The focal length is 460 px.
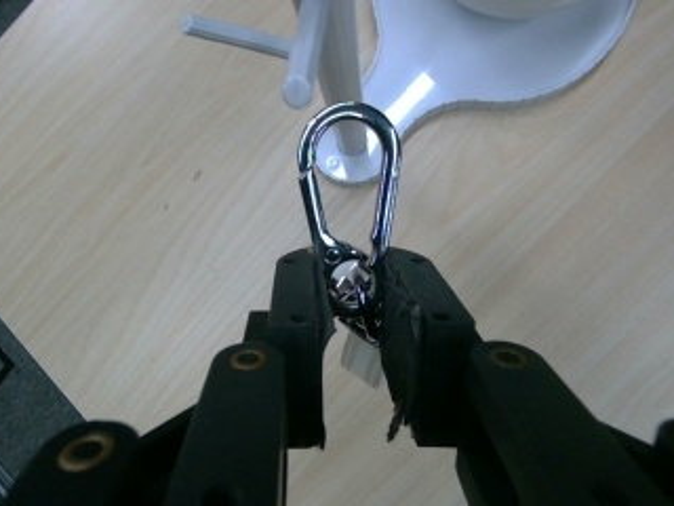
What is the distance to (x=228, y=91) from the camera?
0.333 m

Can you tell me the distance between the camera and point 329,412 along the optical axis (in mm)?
312

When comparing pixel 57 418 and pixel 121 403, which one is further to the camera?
pixel 57 418

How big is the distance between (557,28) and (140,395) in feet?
1.256

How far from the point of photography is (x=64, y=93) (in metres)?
0.343

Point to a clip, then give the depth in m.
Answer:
(350,180), 0.308 m

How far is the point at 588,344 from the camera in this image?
30.2cm

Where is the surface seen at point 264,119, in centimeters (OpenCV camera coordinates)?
(-5.3, -9.8, 32.9)

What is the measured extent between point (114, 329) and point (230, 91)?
0.196 m

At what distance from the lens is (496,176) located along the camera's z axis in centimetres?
31.3

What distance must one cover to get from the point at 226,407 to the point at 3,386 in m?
1.238

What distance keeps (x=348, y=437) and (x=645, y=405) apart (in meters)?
0.189

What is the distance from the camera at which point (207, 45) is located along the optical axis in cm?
33.7

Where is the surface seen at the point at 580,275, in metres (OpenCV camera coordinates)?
(0.158, 0.014, 0.305)

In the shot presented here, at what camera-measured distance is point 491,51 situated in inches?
12.11

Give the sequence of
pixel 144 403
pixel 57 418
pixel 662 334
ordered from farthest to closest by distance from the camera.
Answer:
pixel 57 418, pixel 144 403, pixel 662 334

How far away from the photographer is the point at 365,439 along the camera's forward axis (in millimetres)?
309

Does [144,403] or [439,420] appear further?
[144,403]
